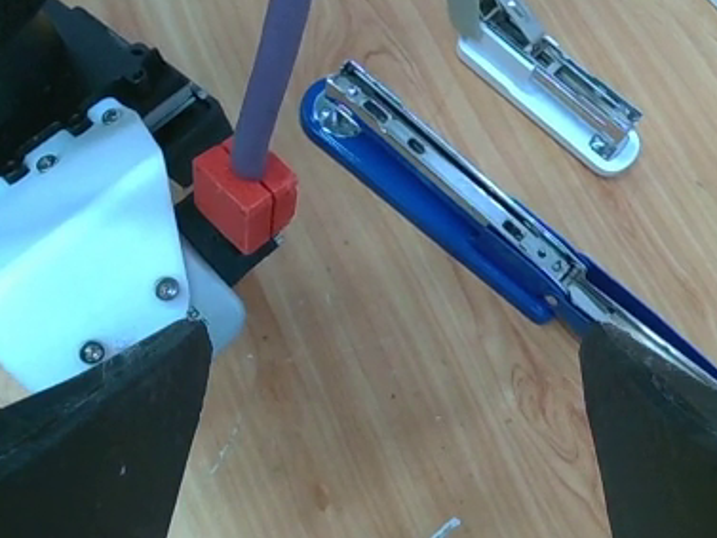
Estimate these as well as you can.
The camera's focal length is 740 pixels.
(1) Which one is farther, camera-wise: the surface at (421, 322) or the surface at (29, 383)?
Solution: surface at (421, 322)
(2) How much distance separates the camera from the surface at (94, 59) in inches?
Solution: 8.3
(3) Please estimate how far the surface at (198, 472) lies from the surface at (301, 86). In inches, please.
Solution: 7.1
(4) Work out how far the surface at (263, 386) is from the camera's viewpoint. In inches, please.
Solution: 12.2
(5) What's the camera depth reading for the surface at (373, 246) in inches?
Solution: 13.1
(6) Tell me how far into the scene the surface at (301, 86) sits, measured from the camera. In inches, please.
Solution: 14.0
